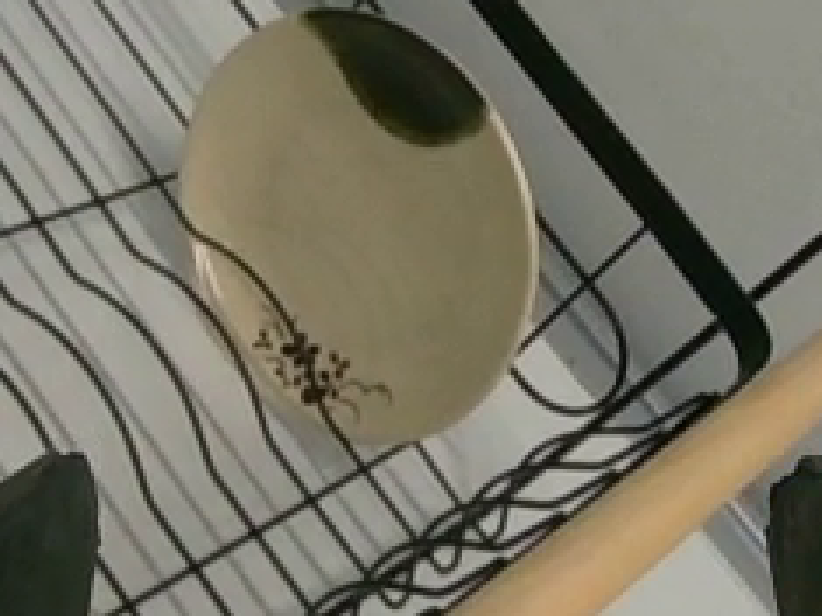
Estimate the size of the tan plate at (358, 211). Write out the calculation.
Actual size ≈ 14.8 cm
Edges: (249, 36), (473, 404)
Size in pixels = √((473 - 249)² + (404 - 36)²) = 431 px
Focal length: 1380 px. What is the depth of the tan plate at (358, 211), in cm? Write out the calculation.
Depth = focal length × actual size / size in pixels = 1380 × 14.8 / 431 = 47.4 cm
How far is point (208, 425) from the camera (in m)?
0.486
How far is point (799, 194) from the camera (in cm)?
59.9
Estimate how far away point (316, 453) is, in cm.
50.1
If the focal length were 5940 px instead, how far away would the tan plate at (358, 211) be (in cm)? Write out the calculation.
Depth = focal length × actual size / size in pixels = 5940 × 14.8 / 431 = 204.0 cm
